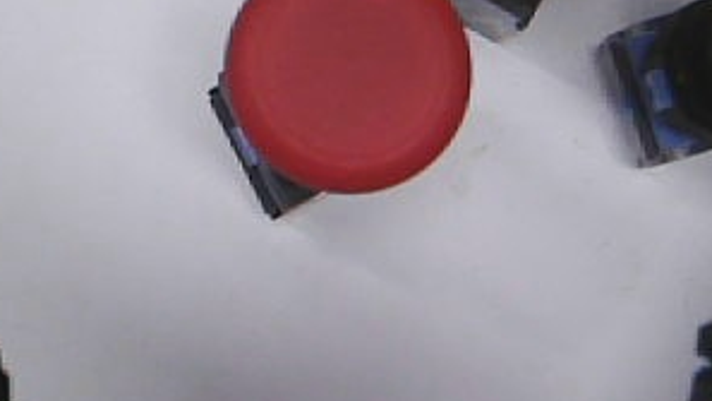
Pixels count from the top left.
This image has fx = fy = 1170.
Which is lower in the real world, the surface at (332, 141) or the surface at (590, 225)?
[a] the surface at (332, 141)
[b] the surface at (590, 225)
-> [b] the surface at (590, 225)
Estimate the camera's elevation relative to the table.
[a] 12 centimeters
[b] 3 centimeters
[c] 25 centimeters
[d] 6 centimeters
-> [c] 25 centimeters
